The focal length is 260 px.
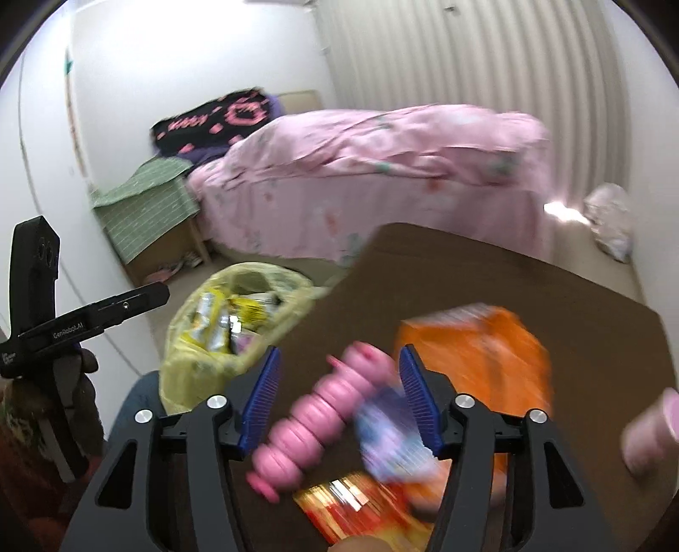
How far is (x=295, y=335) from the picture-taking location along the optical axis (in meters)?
0.26

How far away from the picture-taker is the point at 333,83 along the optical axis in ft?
7.22

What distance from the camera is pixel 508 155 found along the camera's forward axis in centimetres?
27.2

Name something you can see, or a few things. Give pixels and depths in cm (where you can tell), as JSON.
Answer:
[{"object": "green cloth", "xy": [144, 200], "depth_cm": 116.9}, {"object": "pink ribbed bottle", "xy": [323, 416], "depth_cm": 16.9}, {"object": "purple wrapper", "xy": [391, 437], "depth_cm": 15.7}, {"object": "orange box", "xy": [480, 353], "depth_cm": 18.3}, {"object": "white bag", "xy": [611, 221]}, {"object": "pink cup", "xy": [649, 429]}]

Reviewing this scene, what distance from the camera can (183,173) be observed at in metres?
1.28

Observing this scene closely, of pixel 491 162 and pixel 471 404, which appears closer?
pixel 471 404

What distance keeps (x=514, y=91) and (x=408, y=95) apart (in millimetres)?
958

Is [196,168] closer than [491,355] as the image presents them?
No

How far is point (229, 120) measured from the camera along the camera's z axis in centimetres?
156.9

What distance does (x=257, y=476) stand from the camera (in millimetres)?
140

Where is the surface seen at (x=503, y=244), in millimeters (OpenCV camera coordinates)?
(284, -71, 391)

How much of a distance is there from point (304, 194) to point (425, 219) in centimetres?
37.1

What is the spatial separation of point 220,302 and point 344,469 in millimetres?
321

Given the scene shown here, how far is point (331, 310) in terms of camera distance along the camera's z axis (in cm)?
28.4

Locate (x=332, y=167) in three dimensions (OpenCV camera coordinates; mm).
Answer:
(-18, -274, 569)

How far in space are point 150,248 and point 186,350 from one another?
1.77 m

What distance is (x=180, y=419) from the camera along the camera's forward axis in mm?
67

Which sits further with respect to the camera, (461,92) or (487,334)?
(461,92)
